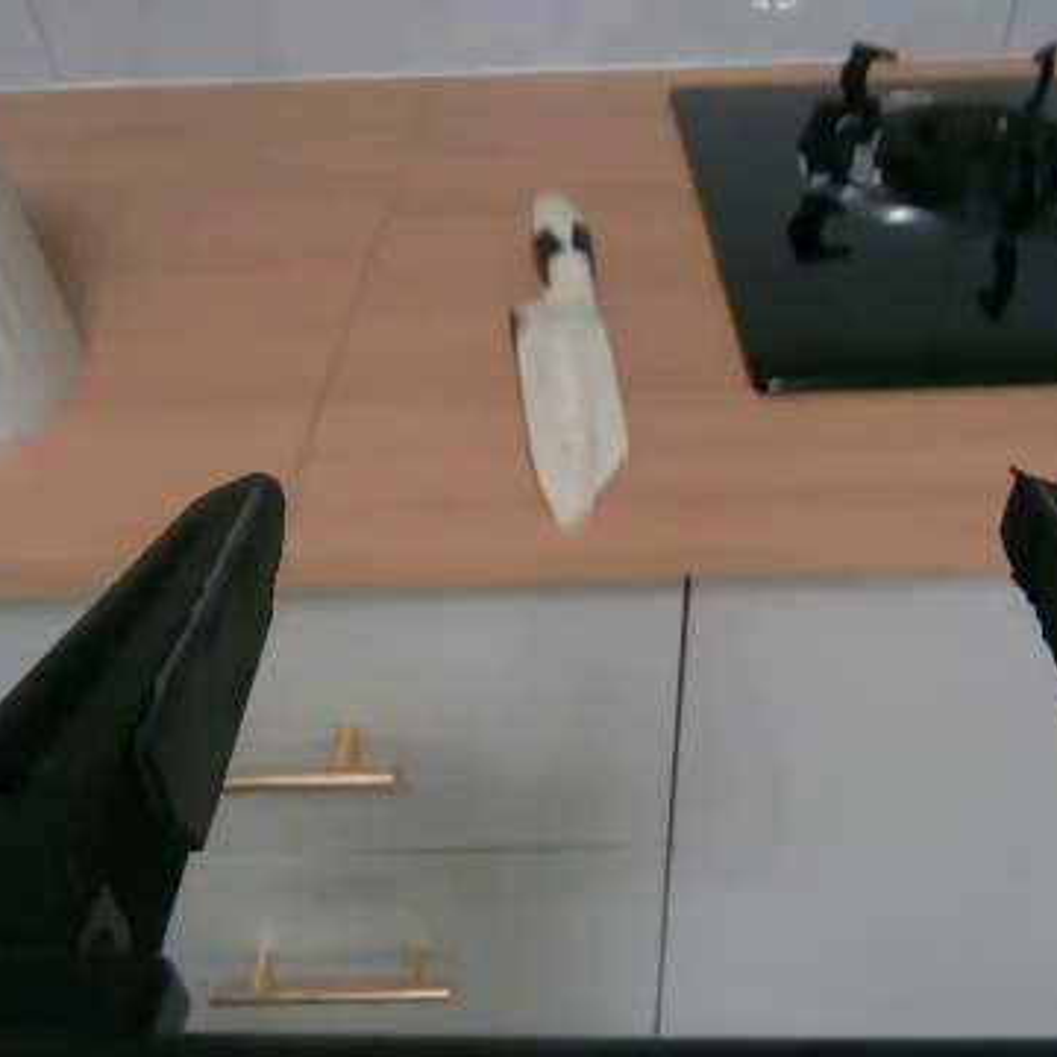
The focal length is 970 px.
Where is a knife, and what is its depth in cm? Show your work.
Pixel: (562, 350)
Edges: (518, 369), (613, 352)
Span in the image = sqrt((613 - 518)^2 + (369 - 352)^2) = 97 px
Physical span ≈ 4.3 cm
Distance = focal length * physical span / span in the image = 970 * 4.3 / 97 = 43.0 cm
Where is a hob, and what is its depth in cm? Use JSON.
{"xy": [1026, 177], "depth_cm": 55.9}
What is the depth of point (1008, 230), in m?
0.533
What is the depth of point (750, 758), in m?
0.472
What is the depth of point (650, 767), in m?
0.475
